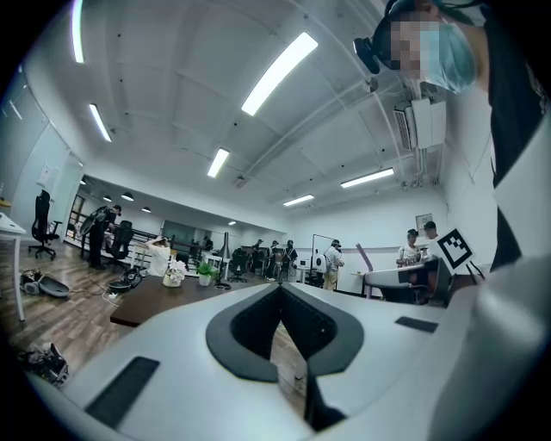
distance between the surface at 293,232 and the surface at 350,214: 2.61 metres.
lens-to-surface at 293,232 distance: 5.86 metres.
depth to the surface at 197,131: 2.59 metres.
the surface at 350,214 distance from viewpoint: 4.17 metres.
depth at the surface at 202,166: 3.91 metres.
